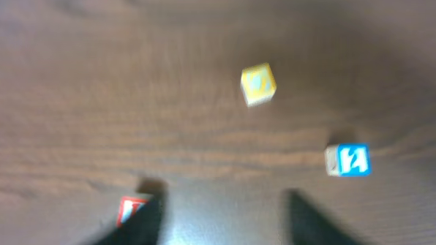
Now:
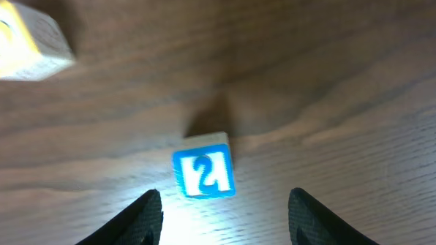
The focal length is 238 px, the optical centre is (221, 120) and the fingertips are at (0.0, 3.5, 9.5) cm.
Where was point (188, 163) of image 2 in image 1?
[345, 152]
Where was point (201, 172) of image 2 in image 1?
[351, 158]
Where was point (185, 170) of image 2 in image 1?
[343, 156]
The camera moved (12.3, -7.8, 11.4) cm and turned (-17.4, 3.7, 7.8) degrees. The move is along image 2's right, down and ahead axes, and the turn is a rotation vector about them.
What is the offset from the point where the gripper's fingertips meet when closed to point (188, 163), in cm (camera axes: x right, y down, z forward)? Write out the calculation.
Match in image 1: (345, 152)
Lens distortion: small
Without the rotation = (345, 152) rotated by (17.4, -3.7, -7.8) degrees = (326, 63)
Disparity in x = 326 - 188 = 138 px
Pixels from centre = 326 - 221 = 105 px
Depth = (focal length · move right - pixels from centre · move ahead) / disparity = (238 · 12.3 - 105 · 11.4) / 138 = (2927.4 - 1197) / 138 = 1730.4 / 138 = 12.5 cm
Right of the camera = (x - centre x) · depth / focal length = (188 - 221) · 12.5 / 238 = -1.7 cm
Down from the camera = (y - centre y) · depth / focal length = (163 - 120) · 12.5 / 238 = 2.3 cm
From the fingertips = (right, down, depth) - fingertips = (-1.7, 2.3, 12.5) - (0.0, 3.5, 9.5) = (-1.7, -1.2, 3.0) cm
Between the fingers? no
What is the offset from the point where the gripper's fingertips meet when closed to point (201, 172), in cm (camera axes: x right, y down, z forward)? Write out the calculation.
Match in image 1: (351, 158)
Lens distortion: small
Without the rotation = (351, 158) rotated by (17.4, -3.7, -7.8) degrees = (332, 69)
Disparity in x = 332 - 201 = 131 px
Pixels from centre = 332 - 221 = 111 px
Depth = (focal length · move right - pixels from centre · move ahead) / disparity = (238 · 12.3 - 111 · 11.4) / 131 = (2927.4 - 1265.4) / 131 = 1662 / 131 = 12.7 cm
Right of the camera = (x - centre x) · depth / focal length = (201 - 221) · 12.7 / 238 = -1.1 cm
Down from the camera = (y - centre y) · depth / focal length = (172 - 120) · 12.7 / 238 = 2.8 cm
From the fingertips = (right, down, depth) - fingertips = (-1.1, 2.8, 12.7) - (0.0, 3.5, 9.5) = (-1.1, -0.7, 3.2) cm
Between the fingers? no
